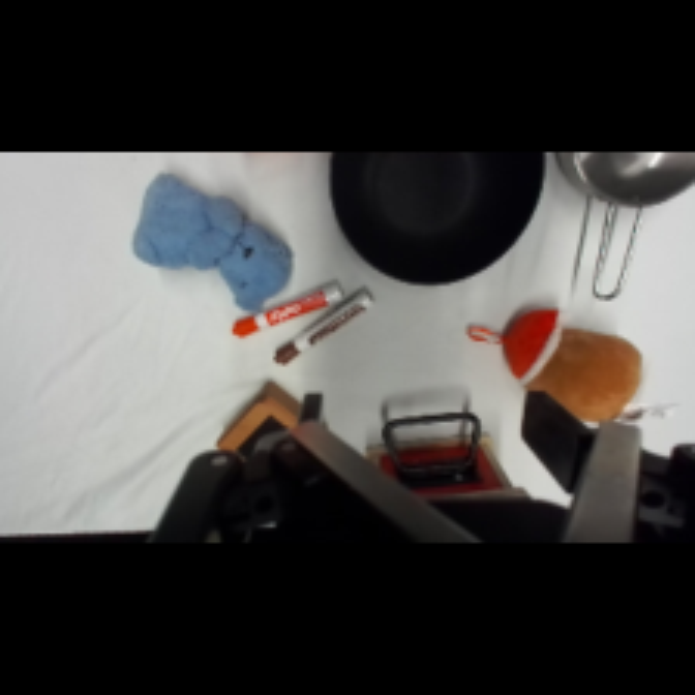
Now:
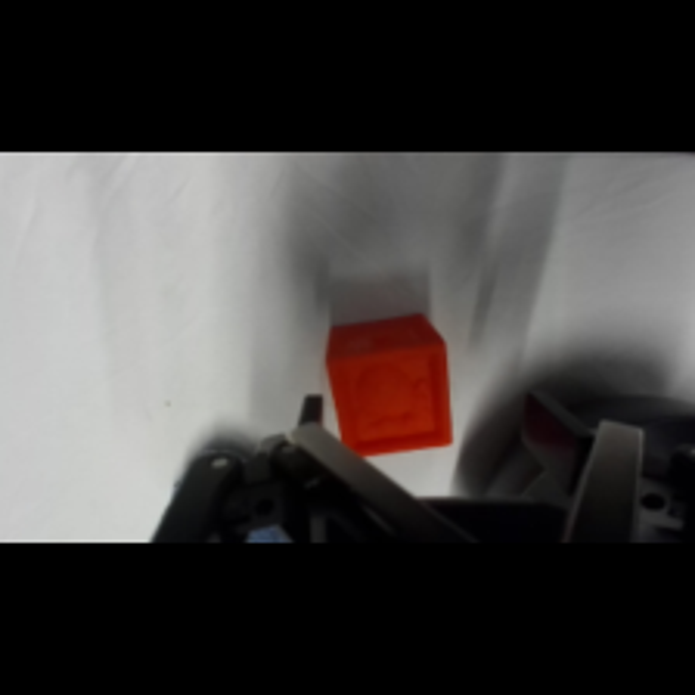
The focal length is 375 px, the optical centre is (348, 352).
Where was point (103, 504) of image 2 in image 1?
[106, 244]
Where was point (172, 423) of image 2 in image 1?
[140, 172]
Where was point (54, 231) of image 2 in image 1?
out of view
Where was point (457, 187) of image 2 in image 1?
out of view
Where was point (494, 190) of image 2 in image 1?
out of view
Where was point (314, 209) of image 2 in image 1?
out of view
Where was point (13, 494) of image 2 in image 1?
[48, 243]
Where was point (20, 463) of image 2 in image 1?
[49, 217]
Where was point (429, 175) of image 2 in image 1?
out of view
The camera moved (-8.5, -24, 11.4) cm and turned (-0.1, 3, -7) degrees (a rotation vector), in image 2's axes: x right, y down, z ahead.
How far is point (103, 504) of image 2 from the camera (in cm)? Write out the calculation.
In image 1: (106, 244)
Lens distortion: small
With the camera's turn undone = (106, 244) rotated by (0.1, -3, 7) degrees = (93, 209)
Disparity in y = 209 - 504 = -295 px
Pixels from centre = 209 - 352 = -143 px
Depth = (focal length * move down - pixels from centre * move ahead) / disparity = (375 * (-24) - (-143) * 11.4) / (-295) = (-9000 - (-1630.2)) / (-295) = -7369.8 / (-295) = 25.0 cm
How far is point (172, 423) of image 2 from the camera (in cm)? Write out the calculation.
In image 1: (140, 172)
Lens distortion: small
With the camera's turn undone = (140, 172) rotated by (0.1, -3, 7) degrees = (138, 140)
Disparity in y = 140 - 423 = -283 px
Pixels from centre = 140 - 352 = -212 px
Depth = (focal length * move down - pixels from centre * move ahead) / disparity = (375 * (-24) - (-212) * 11.4) / (-283) = (-9000 - (-2416.8)) / (-283) = -6583.2 / (-283) = 23.3 cm
